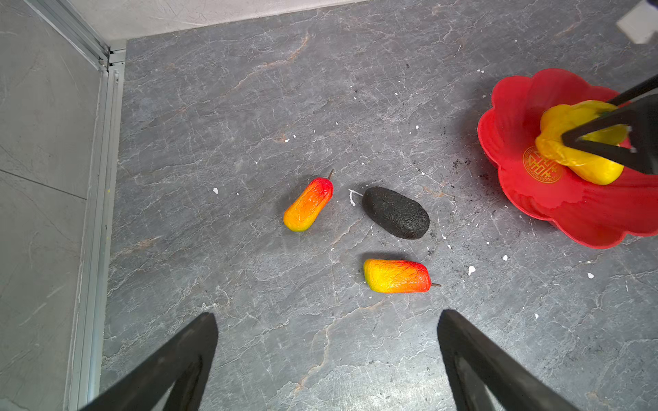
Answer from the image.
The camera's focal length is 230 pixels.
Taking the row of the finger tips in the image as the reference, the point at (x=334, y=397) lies below it.
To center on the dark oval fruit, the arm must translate right.
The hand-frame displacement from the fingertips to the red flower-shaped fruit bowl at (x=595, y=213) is 0.367m to the right, 0.073m down and 0.206m forward.
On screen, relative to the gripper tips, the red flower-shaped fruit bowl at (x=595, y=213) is higher.
